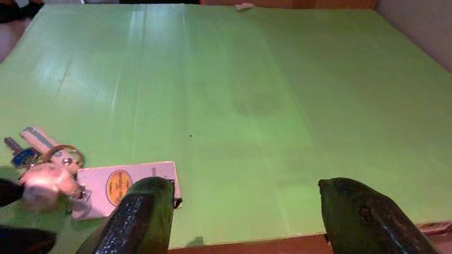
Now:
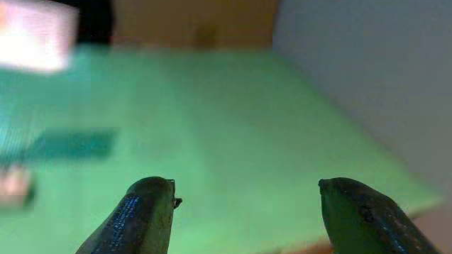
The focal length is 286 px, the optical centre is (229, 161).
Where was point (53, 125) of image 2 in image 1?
[163, 74]
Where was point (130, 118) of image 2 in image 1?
[233, 73]
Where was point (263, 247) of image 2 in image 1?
hidden
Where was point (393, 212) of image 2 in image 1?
on the gripper
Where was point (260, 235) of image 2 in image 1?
hidden
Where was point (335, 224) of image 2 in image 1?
on the gripper
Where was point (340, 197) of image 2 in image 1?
on the gripper
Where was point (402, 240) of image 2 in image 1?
on the gripper
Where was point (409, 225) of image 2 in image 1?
on the gripper
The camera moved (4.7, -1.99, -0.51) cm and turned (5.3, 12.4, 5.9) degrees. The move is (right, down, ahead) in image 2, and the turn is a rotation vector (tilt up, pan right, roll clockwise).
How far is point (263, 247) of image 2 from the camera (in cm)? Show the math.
In image 1: hidden, so can't triangulate
Depth ≈ 26.3 cm
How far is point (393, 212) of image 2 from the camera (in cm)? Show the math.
In image 1: it moves with the camera, so can't triangulate
Depth ≈ 7.0 cm
